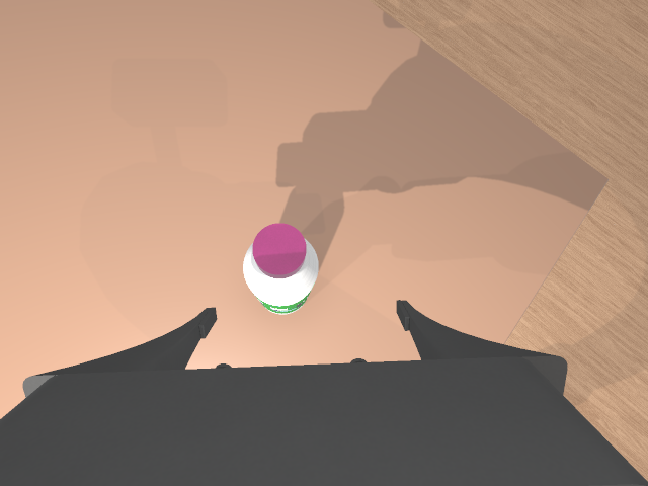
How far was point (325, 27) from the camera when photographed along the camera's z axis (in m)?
0.441

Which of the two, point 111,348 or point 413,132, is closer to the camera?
point 111,348

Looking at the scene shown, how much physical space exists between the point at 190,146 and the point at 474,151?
12.97 inches

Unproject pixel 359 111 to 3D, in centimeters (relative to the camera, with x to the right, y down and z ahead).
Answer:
(4.3, -15.7, 41.4)

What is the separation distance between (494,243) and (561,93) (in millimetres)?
1492

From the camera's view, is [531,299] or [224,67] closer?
[531,299]

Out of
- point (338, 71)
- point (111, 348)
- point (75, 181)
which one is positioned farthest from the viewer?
point (338, 71)

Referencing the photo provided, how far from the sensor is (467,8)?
153.6 centimetres

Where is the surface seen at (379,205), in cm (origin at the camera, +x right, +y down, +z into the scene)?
(6.1, -4.2, 38.4)

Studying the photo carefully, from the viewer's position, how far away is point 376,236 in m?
0.374

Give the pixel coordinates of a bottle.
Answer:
(280, 261)

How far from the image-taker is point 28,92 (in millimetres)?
377

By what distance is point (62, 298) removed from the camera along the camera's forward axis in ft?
1.071

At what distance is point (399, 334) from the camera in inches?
13.74

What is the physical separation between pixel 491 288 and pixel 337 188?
19.8 centimetres

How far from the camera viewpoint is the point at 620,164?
1397mm

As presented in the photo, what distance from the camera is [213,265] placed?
0.348 metres

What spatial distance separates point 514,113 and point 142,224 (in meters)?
0.458
